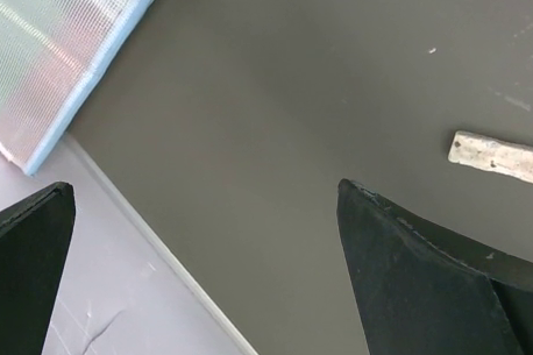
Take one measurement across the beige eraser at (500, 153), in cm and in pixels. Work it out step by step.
Actual size: about 2.0 cm
Endpoints: (496, 173), (503, 142)
Apparent size = sqrt((503 - 496)^2 + (173 - 142)^2) = 32 px
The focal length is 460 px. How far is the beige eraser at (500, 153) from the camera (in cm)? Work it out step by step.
Distance from the camera = focal length * actual size / apparent size = 460 * 2.0 / 32 = 28.8 cm
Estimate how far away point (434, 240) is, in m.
0.093
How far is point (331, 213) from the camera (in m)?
0.375
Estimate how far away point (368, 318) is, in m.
0.120
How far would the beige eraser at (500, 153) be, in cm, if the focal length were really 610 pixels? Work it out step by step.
Distance from the camera = focal length * actual size / apparent size = 610 * 2.0 / 32 = 38.1 cm
